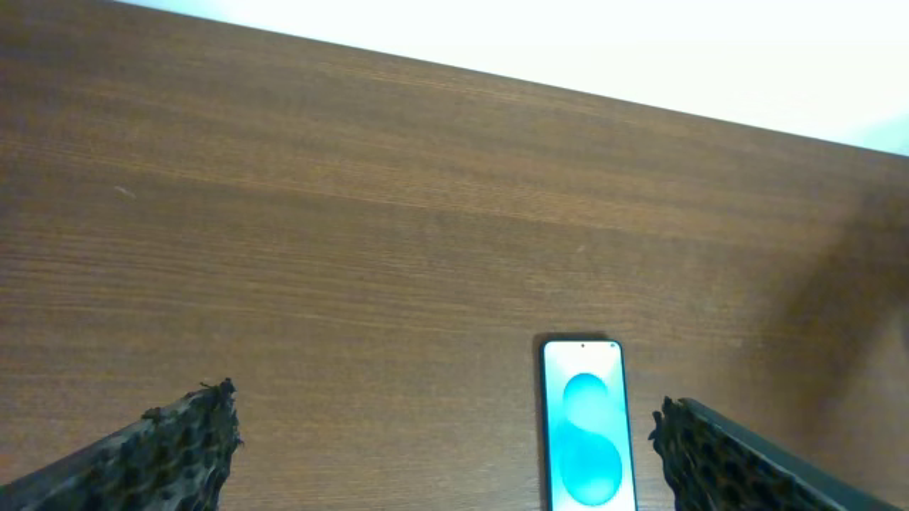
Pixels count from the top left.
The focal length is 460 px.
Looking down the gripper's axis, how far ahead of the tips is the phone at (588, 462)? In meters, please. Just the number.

0.190

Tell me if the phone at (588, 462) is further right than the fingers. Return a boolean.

true

